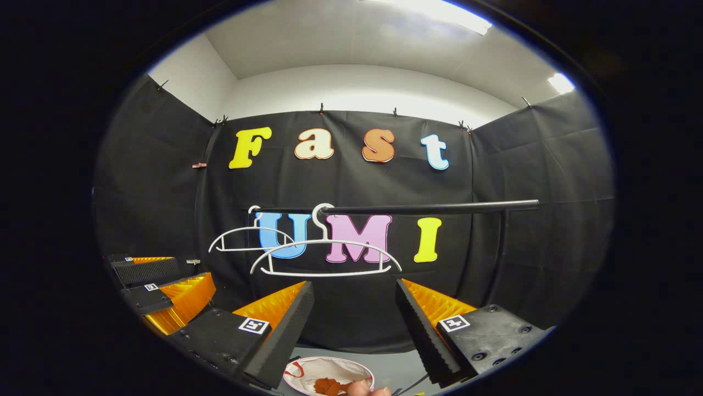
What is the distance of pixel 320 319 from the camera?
76.7 centimetres

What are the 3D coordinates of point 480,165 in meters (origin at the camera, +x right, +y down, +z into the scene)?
(0.966, -0.316, 1.046)

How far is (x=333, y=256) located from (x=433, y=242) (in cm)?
56.4

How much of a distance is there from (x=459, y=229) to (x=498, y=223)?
0.944 feet

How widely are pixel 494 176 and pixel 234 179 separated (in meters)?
1.687

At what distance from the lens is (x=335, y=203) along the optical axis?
2.991 feet

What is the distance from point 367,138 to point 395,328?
135.8 cm

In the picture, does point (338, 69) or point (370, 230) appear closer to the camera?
point (370, 230)

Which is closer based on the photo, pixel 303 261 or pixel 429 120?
pixel 303 261

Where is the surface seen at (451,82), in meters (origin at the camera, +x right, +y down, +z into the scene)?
(1.252, -1.717, 1.448)

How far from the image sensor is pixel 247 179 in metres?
0.870

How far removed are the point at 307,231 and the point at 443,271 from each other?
84.5 centimetres

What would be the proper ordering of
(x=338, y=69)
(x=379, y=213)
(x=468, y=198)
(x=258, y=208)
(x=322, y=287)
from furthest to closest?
(x=338, y=69) > (x=468, y=198) > (x=322, y=287) > (x=258, y=208) > (x=379, y=213)

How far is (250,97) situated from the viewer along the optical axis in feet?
3.445

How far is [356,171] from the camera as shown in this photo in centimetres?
95.7

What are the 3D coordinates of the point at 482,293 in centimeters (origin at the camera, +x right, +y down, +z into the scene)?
(85.0, 67.8, 76.1)

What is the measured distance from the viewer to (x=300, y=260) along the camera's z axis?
0.821 m

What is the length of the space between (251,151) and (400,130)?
0.966m

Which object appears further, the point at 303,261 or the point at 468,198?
the point at 468,198

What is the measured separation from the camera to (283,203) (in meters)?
0.874

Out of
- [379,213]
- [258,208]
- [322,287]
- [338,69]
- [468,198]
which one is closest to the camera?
[379,213]

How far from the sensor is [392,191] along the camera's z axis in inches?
38.15

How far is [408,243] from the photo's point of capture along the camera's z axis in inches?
35.27
